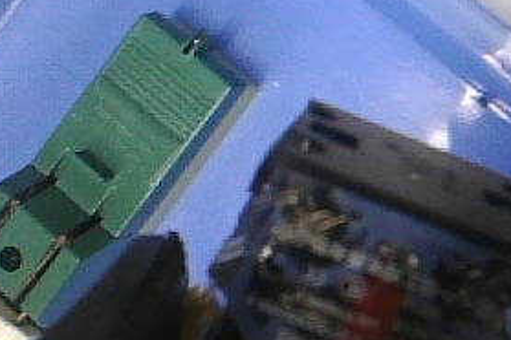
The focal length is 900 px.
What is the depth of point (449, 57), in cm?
30.5
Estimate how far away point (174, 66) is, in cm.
30.8
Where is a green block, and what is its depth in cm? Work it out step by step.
Location: (147, 112)
Endpoints: (56, 129), (145, 206)
Apparent span = √((145 - 56)² + (206 - 129)²) = 118 px
Real span ≈ 4.2 cm
Depth = focal length × real span / apparent span = 900 × 4.2 / 118 = 32.0 cm
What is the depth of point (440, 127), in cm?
31.6
